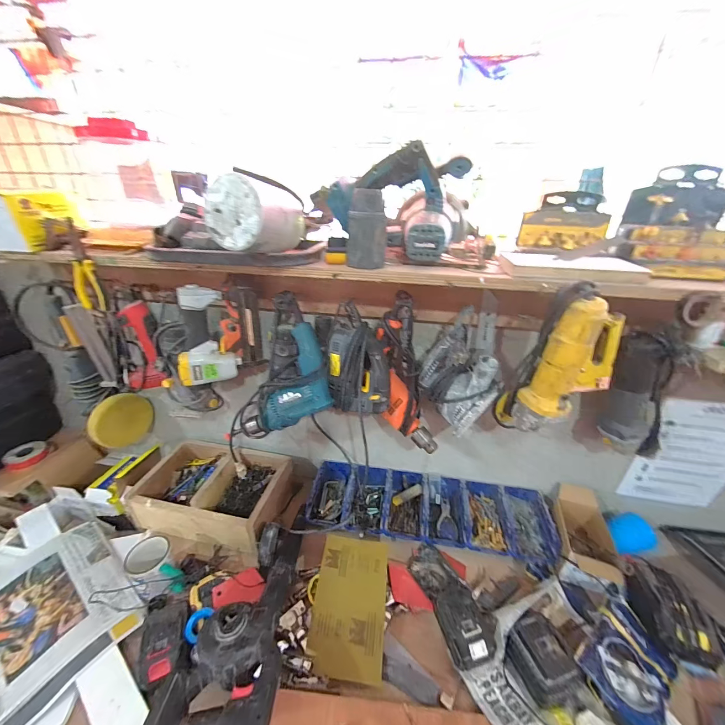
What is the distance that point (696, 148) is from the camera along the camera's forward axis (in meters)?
0.65

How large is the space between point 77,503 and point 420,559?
0.90 meters

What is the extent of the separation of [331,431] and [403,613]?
418 mm

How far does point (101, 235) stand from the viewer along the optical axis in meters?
0.64

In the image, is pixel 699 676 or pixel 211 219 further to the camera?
pixel 699 676

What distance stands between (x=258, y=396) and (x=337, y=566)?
39.5 centimetres

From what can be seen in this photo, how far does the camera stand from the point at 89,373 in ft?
2.66

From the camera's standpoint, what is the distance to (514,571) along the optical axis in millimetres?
698

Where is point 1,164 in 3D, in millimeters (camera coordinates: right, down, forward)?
(-859, -471, 744)

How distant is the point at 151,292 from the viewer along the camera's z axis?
73.4cm

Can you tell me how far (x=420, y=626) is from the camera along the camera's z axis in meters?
0.61

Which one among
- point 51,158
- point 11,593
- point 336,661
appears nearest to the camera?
point 336,661

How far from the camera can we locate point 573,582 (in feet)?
2.22

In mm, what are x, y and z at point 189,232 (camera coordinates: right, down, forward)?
(-323, -242, 581)

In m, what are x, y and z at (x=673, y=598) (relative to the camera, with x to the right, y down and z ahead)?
(0.594, 0.451, 0.597)

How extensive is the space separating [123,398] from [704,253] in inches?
48.51

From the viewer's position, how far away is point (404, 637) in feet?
1.94

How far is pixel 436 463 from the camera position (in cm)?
82.7

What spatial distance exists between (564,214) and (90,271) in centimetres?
89.6

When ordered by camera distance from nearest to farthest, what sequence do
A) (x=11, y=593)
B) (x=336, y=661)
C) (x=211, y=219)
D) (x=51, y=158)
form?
(x=211, y=219)
(x=336, y=661)
(x=11, y=593)
(x=51, y=158)

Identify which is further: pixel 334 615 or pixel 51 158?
pixel 51 158

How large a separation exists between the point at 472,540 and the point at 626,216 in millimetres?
735
